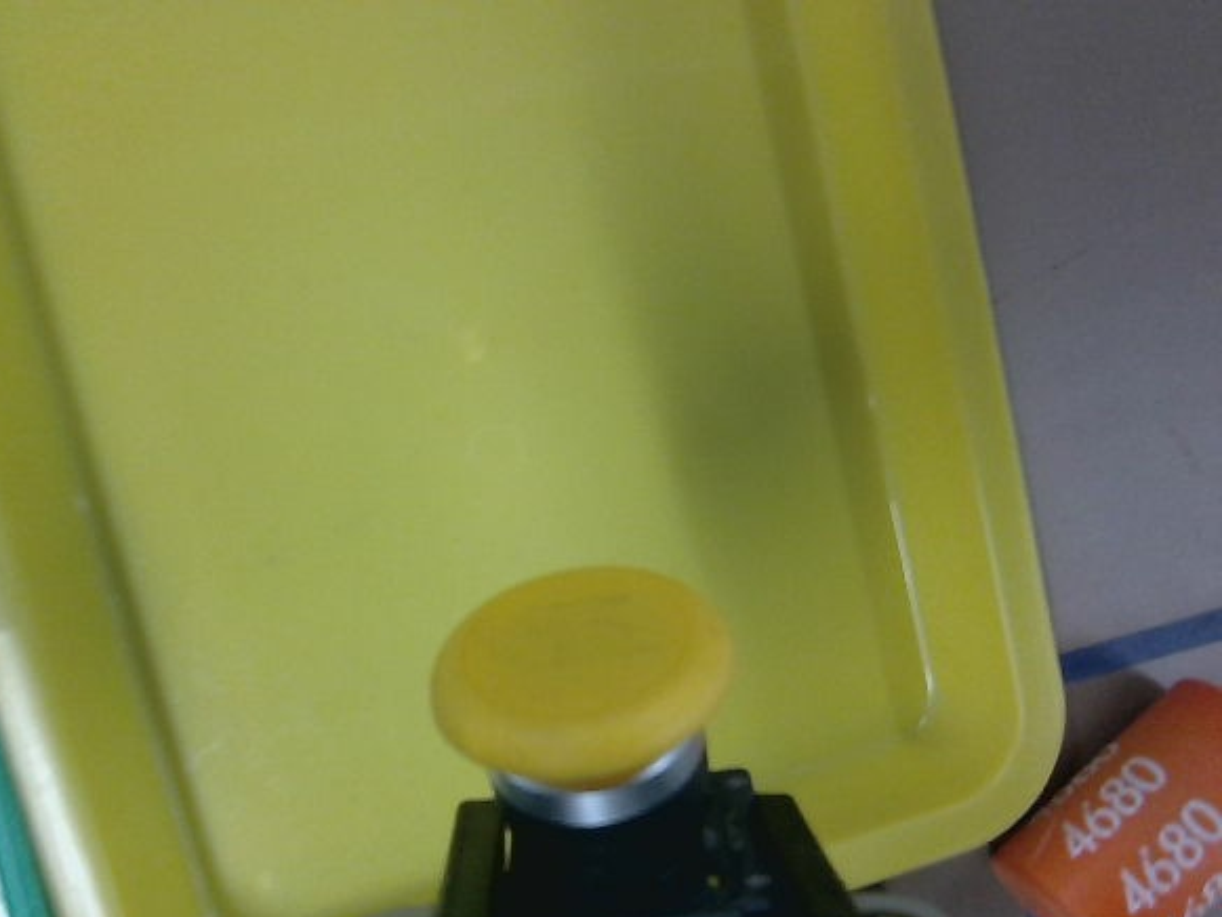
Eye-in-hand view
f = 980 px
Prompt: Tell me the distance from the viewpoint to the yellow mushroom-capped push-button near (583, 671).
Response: ~13.5 centimeters

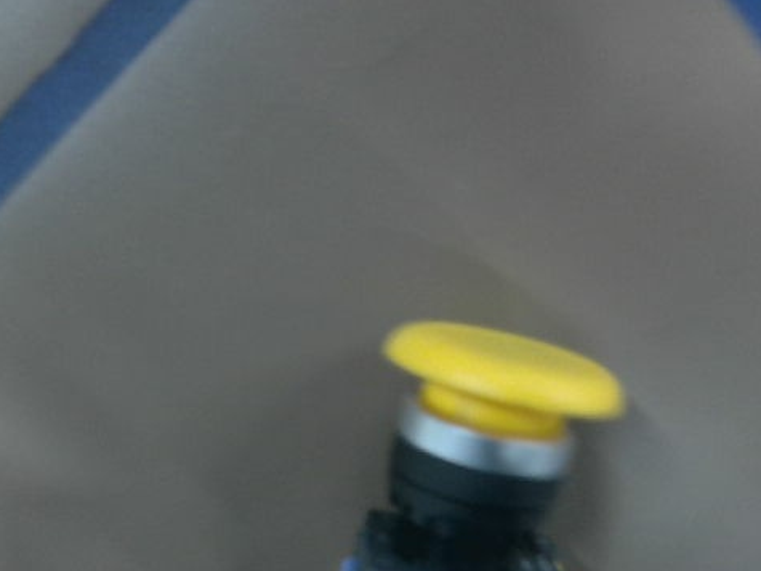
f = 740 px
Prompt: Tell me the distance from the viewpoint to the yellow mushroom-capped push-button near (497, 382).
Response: ~12.1 centimeters

